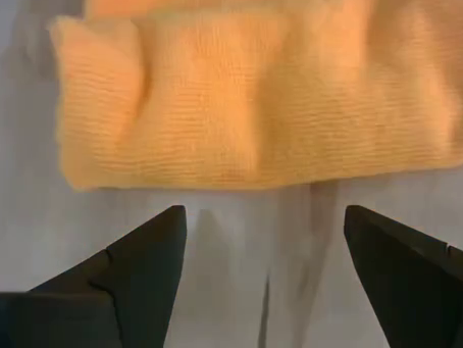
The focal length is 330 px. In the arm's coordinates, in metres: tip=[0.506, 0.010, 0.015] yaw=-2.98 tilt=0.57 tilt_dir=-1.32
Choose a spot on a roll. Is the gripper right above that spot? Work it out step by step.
Roll: at (306, 93)
Spot straight below the gripper: (273, 224)
Error right in the picture: about 0.011 m
Error up in the picture: about 0.042 m
Picture right, in the arm's axes = (cos(yaw), sin(yaw)) = (cos(-2.98), sin(-2.98)) = (-0.987, -0.161)
Picture up, in the arm's axes = (-sin(yaw), cos(yaw)) = (0.161, -0.987)
Move = error right * picture right + error up * picture up = 0.011 * (-0.987, -0.161) + 0.042 * (0.161, -0.987) = (-0.004, -0.043) m
New position = tip + move = (0.506, 0.010) + (-0.004, -0.043) = (0.502, -0.033) m
Distance to move = sqrt((-0.004)^2 + (-0.043)^2) = 0.043 m
Lined up (within 0.02 m)? 0.043 >= 0.02, so no
